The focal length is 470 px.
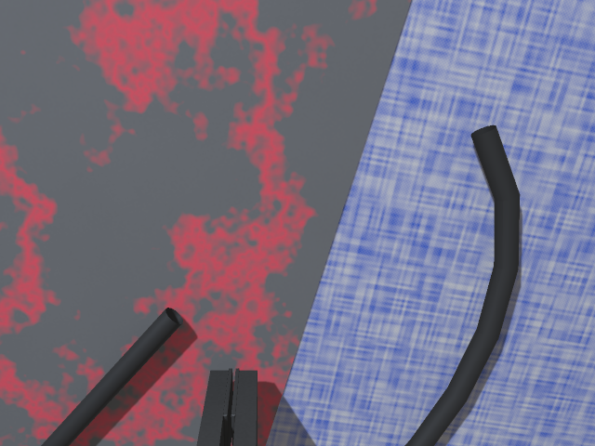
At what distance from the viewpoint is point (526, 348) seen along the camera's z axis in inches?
5.77

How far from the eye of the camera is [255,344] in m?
0.137

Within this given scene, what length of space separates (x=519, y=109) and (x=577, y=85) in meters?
0.016

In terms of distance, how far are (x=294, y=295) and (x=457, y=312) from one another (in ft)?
0.159

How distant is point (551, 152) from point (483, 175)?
0.061ft

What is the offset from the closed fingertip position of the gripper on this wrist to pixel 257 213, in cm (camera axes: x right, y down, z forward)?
(0.7, -5.1, -0.8)

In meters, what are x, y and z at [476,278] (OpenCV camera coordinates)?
(0.051, 0.016, 0.139)

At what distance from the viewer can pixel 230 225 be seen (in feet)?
0.417

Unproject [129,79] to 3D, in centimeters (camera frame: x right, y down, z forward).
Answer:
(-4.2, -3.6, 11.5)

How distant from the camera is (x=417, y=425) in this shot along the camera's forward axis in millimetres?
150

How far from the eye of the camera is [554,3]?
0.400 feet

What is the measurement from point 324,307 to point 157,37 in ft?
0.277

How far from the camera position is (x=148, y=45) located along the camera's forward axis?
114 mm

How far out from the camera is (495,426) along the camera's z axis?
0.153 m

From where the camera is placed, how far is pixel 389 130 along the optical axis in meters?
0.126

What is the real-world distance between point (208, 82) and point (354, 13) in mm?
40

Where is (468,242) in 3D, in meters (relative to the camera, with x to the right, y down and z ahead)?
(0.047, 0.005, 0.136)

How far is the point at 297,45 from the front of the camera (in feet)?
0.385

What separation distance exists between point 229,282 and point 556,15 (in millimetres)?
108
